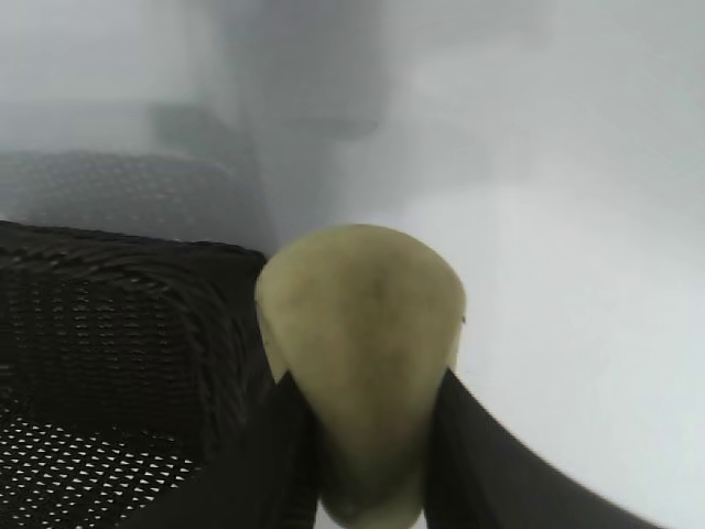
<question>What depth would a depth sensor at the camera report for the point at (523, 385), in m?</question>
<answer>0.271 m</answer>
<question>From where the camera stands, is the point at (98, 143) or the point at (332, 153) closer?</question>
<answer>the point at (332, 153)</answer>
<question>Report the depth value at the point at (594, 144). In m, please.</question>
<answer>0.246 m</answer>
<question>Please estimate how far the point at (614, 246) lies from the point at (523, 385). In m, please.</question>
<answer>0.077 m</answer>
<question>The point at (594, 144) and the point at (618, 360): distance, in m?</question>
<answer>0.097 m</answer>
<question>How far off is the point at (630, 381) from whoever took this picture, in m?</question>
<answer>0.255 m</answer>
